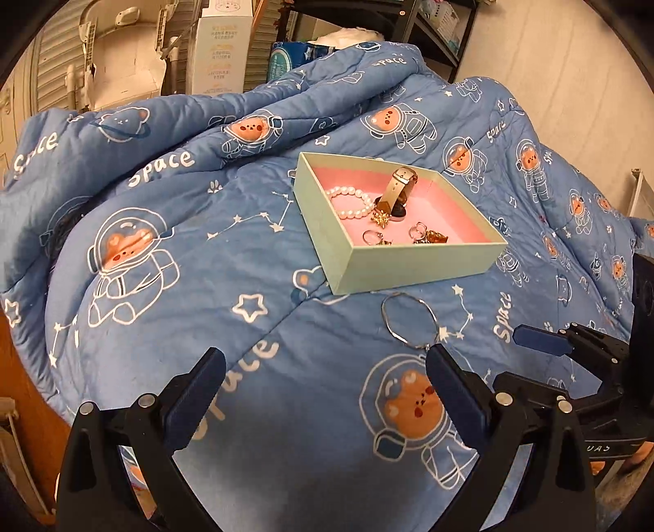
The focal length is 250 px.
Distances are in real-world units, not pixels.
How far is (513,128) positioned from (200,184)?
549 millimetres

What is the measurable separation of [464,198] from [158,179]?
34.5 cm

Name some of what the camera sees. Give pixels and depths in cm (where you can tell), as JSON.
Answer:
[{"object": "beige-strapped watch", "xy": [399, 192]}, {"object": "quilt", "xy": [204, 246], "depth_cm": 17.8}, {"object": "pale green box", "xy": [409, 266], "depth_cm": 18.7}, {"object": "silver bangle", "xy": [409, 321]}, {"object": "pearl bracelet", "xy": [352, 203]}]

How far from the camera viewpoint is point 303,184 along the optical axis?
9.15 inches

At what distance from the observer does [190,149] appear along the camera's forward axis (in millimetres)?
213

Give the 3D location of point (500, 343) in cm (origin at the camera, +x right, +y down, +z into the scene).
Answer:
(16.6, 6.4, 19.1)

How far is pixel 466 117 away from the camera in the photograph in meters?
0.309

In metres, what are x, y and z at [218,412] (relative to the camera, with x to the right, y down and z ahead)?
(-0.056, 0.071, 0.107)

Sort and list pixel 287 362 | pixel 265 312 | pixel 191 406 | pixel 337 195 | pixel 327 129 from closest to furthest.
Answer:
pixel 191 406 < pixel 287 362 < pixel 265 312 < pixel 337 195 < pixel 327 129

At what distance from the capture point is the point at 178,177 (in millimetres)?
203

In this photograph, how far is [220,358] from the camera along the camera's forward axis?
10.2 centimetres

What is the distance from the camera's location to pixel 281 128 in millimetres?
269

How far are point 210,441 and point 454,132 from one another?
1.555 ft

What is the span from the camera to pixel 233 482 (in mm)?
84

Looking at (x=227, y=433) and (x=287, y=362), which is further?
(x=287, y=362)

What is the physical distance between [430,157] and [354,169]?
0.531 feet

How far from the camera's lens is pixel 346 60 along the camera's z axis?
340 mm

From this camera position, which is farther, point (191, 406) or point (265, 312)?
point (265, 312)
